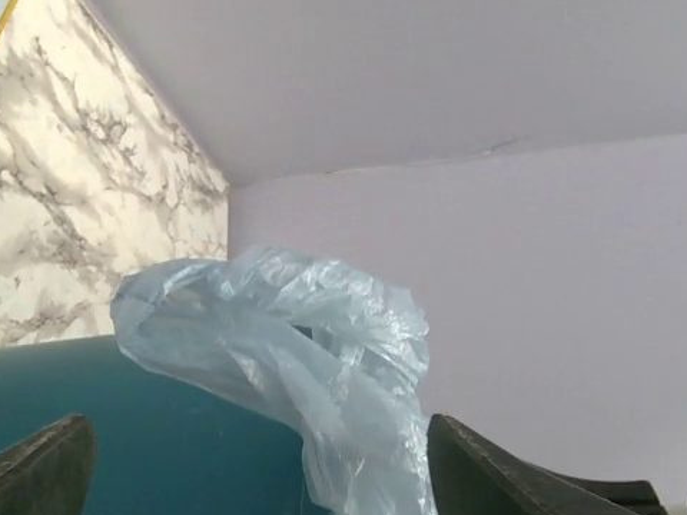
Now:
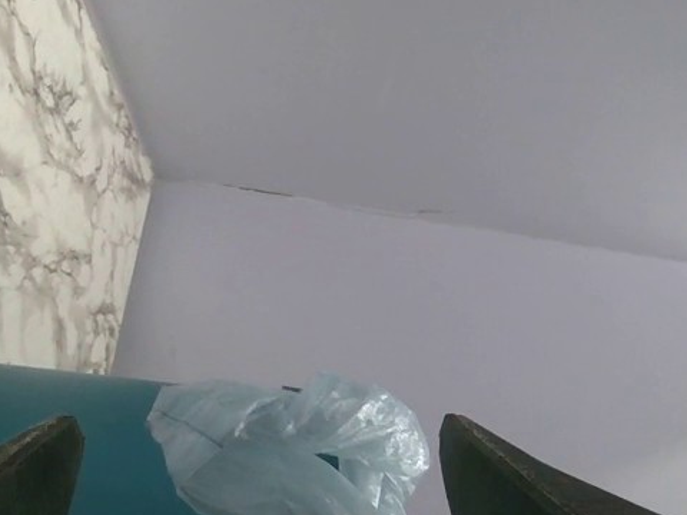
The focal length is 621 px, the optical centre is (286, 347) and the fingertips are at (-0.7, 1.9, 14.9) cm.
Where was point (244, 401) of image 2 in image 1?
[179, 268]
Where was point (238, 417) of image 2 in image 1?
[170, 279]
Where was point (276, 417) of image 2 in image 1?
[213, 280]
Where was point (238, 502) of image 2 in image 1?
[184, 356]
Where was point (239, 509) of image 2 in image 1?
[186, 362]
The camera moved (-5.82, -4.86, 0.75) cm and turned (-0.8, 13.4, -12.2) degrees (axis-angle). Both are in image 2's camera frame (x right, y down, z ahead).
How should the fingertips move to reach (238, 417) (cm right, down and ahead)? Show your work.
In image 1: (170, 279)
Lens distortion: small
Corrected for the turn = (170, 279) rotated by (0.8, -13.4, 12.2) degrees = (31, 224)
Shift in x = 31 - 238 = -207 px
Pixels from centre = 31 - 286 = -255 px
Depth = (focal length * move right - pixels from centre * move ahead) / shift = (621 * (-5.82) - (-255) * 0.75) / (-207) = (-3614.22 - (-191.25)) / (-207) = -3422.97 / (-207) = 16.5 cm
Right of the camera = (x - centre x) * depth / focal length = (238 - 286) * 16.5 / 621 = -1.3 cm
Down from the camera = (y - centre y) * depth / focal length = (417 - 347) * 16.5 / 621 = 1.9 cm
Offset = (right, down, depth) - fingertips = (-1.3, 1.9, 16.5) - (-0.7, 1.9, 14.9) = (-0.6, 0.0, 1.6) cm
If I closed now, would that point be between the fingertips? maybe
